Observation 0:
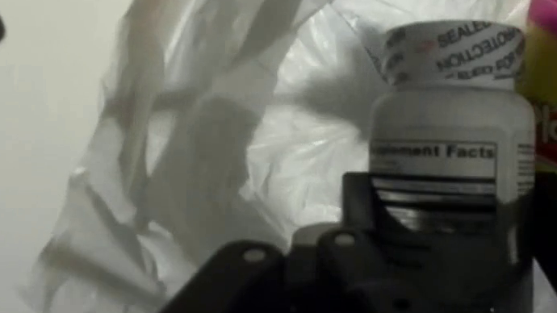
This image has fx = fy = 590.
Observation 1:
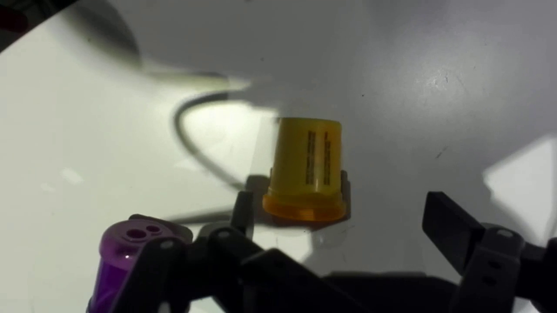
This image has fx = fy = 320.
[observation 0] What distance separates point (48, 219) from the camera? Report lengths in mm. 267
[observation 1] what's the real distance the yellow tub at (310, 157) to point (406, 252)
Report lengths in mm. 118
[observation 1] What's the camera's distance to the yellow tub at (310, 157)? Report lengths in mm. 183
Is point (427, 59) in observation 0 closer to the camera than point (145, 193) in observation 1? Yes.
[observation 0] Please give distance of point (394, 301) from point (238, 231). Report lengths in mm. 133
